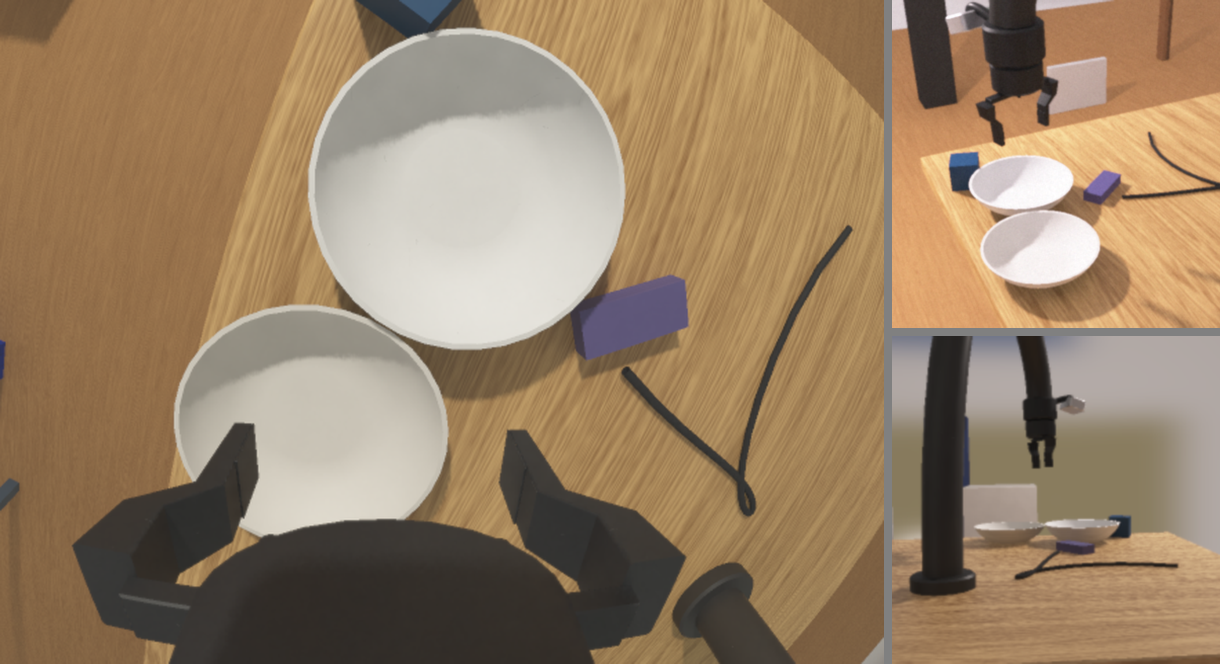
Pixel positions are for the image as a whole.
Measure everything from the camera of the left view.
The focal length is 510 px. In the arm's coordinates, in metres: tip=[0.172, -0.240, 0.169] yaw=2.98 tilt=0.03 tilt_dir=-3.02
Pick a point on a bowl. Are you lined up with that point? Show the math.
Bowl: pixel (317, 416)
Spot straight below the gripper: (371, 326)
Error right in the picture: about -0.031 m
Error up in the picture: about -0.068 m
Picture right, in the arm's axes = (cos(yaw), sin(yaw)) = (cos(2.98), sin(2.98)) = (-0.987, 0.161)
Picture up, in the arm's axes = (-sin(yaw), cos(yaw)) = (-0.161, -0.987)
Move = error right * picture right + error up * picture up = -0.031 * (-0.987, 0.161) + (-0.068) * (-0.161, -0.987) = (0.042, 0.062) m
Goal = tip + move = (0.172, -0.240) + (0.042, 0.062) = (0.214, -0.178) m
Length of the move = sqrt(0.042^2 + 0.062^2) = 0.075 m
Lined up (within 0.02 m)? 0.075 >= 0.02, so no
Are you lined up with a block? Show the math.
Block: pixel (629, 316)
Spot straight below the gripper: (371, 326)
Error right in the picture: about 0.155 m
Error up in the picture: about 0.005 m
Picture right, in the arm's axes = (cos(yaw), sin(yaw)) = (cos(2.98), sin(2.98)) = (-0.987, 0.161)
Picture up, in the arm's axes = (-sin(yaw), cos(yaw)) = (-0.161, -0.987)
Move = error right * picture right + error up * picture up = 0.155 * (-0.987, 0.161) + 0.005 * (-0.161, -0.987) = (-0.154, 0.020) m
Goal = tip + move = (0.172, -0.240) + (-0.154, 0.020) = (0.018, -0.220) m
Length of the move = sqrt((-0.154)^2 + 0.020^2) = 0.155 m
Lined up (within 0.02 m)? 0.155 >= 0.02, so no
